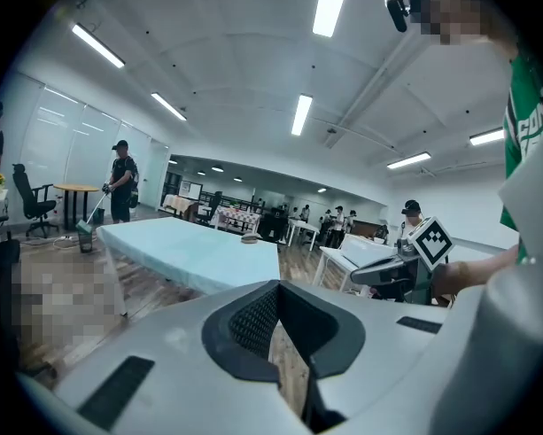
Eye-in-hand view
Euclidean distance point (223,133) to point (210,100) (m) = 1.06
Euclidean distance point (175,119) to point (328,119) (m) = 4.78
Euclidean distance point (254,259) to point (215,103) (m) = 4.29
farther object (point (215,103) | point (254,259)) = point (215,103)
